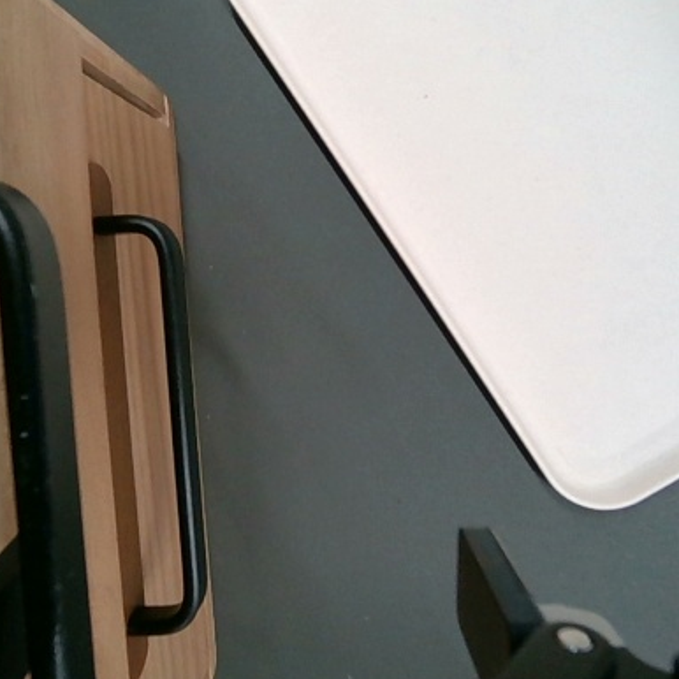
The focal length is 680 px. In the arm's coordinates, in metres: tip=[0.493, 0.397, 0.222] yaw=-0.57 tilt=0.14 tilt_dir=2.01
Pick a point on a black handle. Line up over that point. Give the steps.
Black handle: pixel (150, 620)
Spot straight below the gripper: (327, 378)
Gap right in the image ≈ -0.062 m
Gap up in the image ≈ -0.077 m
Image right, in the arm's axes = (cos(yaw), sin(yaw)) = (cos(-0.57), sin(-0.57)) = (0.842, -0.540)
Image up, in the arm's axes = (-sin(yaw), cos(yaw)) = (0.540, 0.842)
Move = gap right · image right + gap up · image up = -0.062 · (0.842, -0.540) + (-0.077) · (0.540, 0.842) = (-0.094, -0.031) m
New position = tip + move = (0.493, 0.397) + (-0.094, -0.031) = (0.399, 0.366) m
Length of the move = √((-0.094)² + (-0.031)²) = 0.099 m
Lined up to begin with (within 0.02 m)? 0.099 ≥ 0.02, so no
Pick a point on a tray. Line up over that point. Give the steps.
Tray: pixel (576, 88)
Spot straight below the gripper: (327, 378)
Gap right in the image ≈ 0.135 m
Gap up in the image ≈ 0.157 m
Image right, in the arm's axes = (cos(yaw), sin(yaw)) = (cos(-0.57), sin(-0.57)) = (0.842, -0.540)
Image up, in the arm's axes = (-sin(yaw), cos(yaw)) = (0.540, 0.842)
Move = gap right · image right + gap up · image up = 0.135 · (0.842, -0.540) + 0.157 · (0.540, 0.842) = (0.198, 0.059) m
New position = tip + move = (0.493, 0.397) + (0.198, 0.059) = (0.691, 0.456) m
Length of the move = √(0.198² + 0.059²) = 0.207 m
Lined up to begin with (within 0.02 m)? 0.207 ≥ 0.02, so no
